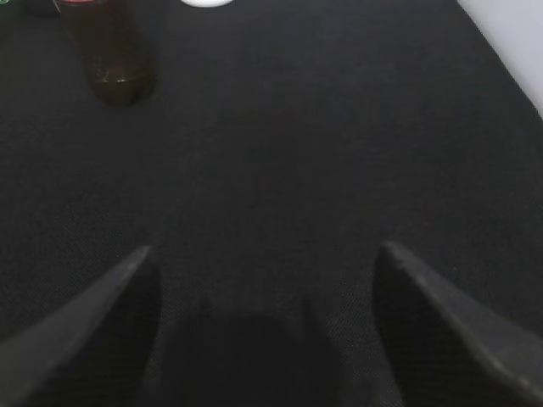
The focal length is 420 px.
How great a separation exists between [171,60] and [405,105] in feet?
0.738

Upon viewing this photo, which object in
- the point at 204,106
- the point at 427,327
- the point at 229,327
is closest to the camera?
the point at 427,327

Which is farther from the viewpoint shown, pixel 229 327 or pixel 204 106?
pixel 204 106

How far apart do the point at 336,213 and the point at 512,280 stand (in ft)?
0.392

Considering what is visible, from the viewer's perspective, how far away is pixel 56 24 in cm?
45.0

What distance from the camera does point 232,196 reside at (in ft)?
1.015

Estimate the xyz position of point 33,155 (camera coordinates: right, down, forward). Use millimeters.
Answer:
(-191, -26, 335)

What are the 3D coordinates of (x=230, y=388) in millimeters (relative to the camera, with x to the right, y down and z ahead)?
(-24, 111, 231)

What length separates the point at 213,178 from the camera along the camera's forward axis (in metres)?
0.319

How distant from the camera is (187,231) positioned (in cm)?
29.1

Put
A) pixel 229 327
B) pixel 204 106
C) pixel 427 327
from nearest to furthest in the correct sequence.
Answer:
pixel 427 327, pixel 229 327, pixel 204 106

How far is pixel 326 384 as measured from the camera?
0.232 meters

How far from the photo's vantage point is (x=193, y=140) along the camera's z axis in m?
0.344

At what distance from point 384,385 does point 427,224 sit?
0.115 meters

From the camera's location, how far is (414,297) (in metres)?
0.094

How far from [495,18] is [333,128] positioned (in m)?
0.251

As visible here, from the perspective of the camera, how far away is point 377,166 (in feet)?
1.069

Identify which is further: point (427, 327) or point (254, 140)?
point (254, 140)

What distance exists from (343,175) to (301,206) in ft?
0.143

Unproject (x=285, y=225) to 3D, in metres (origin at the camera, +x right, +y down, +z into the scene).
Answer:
(0.009, 0.026, 0.294)

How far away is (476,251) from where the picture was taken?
0.922ft

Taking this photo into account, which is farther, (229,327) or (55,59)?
(55,59)

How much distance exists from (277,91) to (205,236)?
0.526 ft
